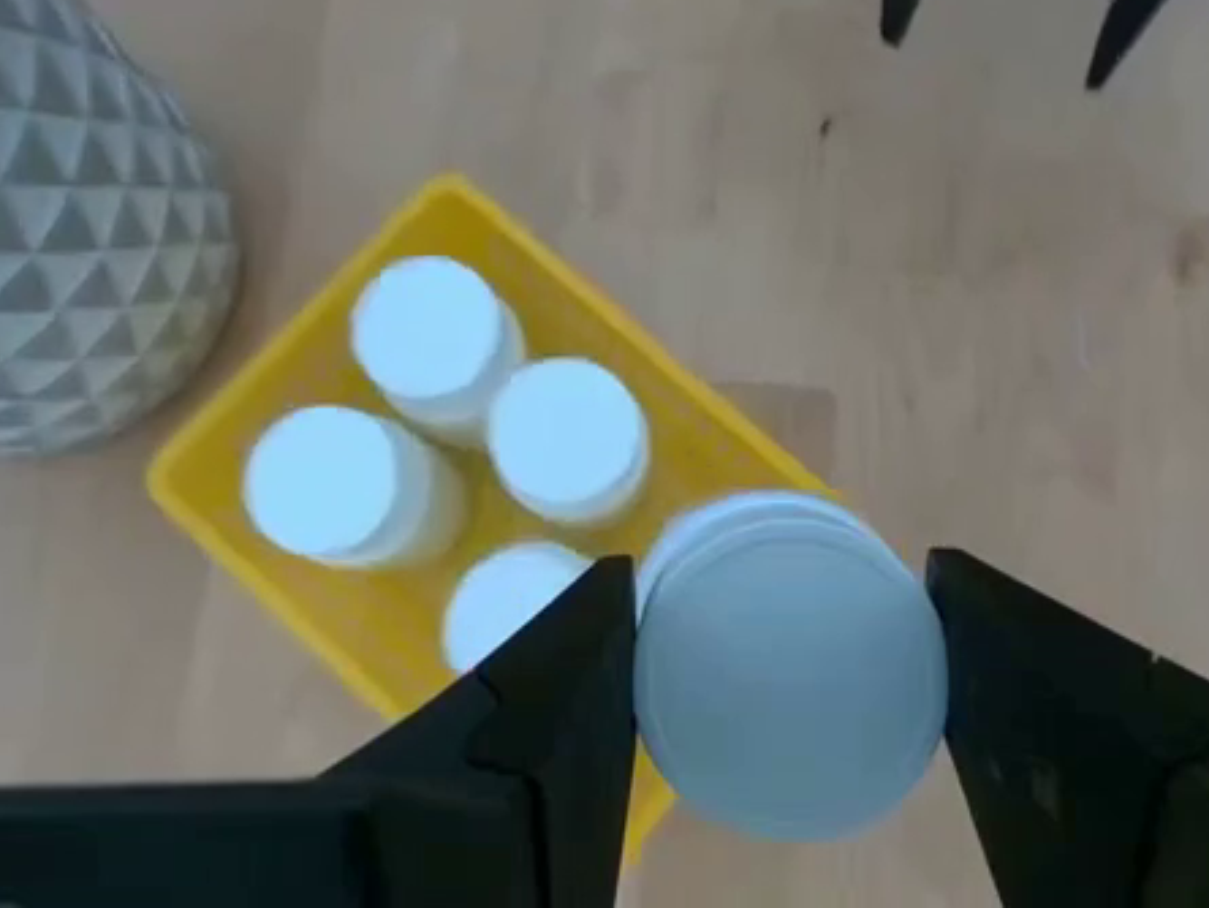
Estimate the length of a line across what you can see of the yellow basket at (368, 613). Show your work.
True size ≈ 11.2 cm
Edges: (321, 655), (635, 324)
Size in pixels = √((635 - 321)² + (655 - 324)²) = 456 px
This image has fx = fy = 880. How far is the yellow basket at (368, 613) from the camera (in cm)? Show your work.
Distance from the camera = focal length · true size / size in pixels = 880 · 11.2 / 456 = 21.6 cm
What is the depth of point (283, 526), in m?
0.200
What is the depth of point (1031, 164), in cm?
31.6
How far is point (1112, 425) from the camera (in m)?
0.297
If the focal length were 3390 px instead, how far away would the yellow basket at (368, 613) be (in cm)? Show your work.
Distance from the camera = focal length · true size / size in pixels = 3390 · 11.2 / 456 = 83.3 cm
